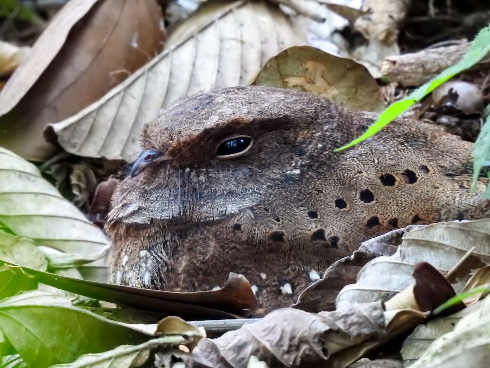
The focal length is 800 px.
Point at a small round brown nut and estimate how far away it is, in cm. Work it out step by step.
Position in the image: (463, 96)
Opposite edges: (434, 89), (482, 102)
Size in pixels = sqrt((482 - 434)^2 + (102 - 89)^2) = 50 px
Real size ≈ 1.4 cm
Distance = focal length * real size / size in pixels = 800 * 1.4 / 50 = 22.4 cm
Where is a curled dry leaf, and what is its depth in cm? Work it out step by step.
Position in the image: (323, 77)
Opposite edges: (266, 63), (380, 93)
Size in pixels = sqrt((380 - 266)^2 + (93 - 63)^2) = 118 px
Real size ≈ 3.4 cm
Distance = focal length * real size / size in pixels = 800 * 3.4 / 118 = 23.1 cm
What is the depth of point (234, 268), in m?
0.18
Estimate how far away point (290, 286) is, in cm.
18.1
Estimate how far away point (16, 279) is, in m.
0.17
